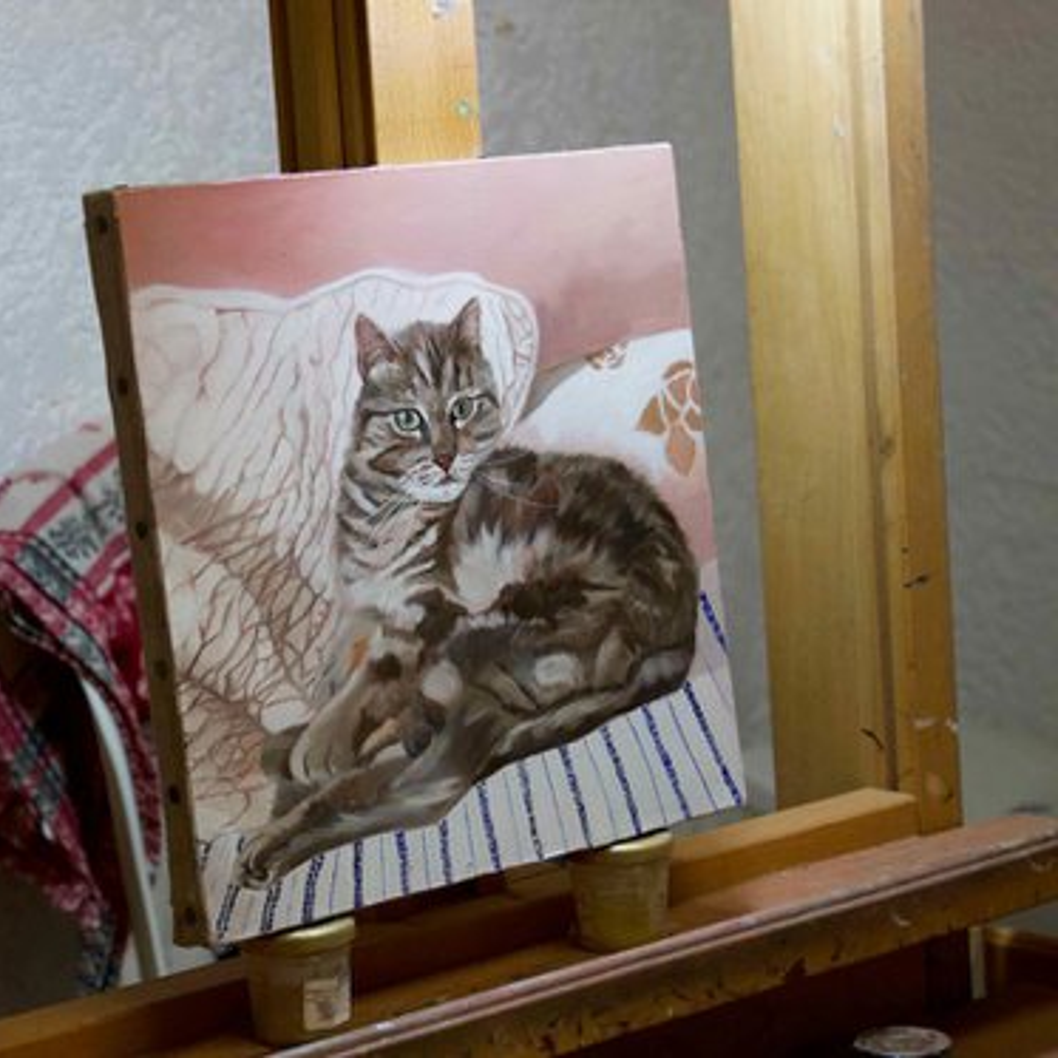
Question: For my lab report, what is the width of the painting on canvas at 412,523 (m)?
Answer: 0.38 m

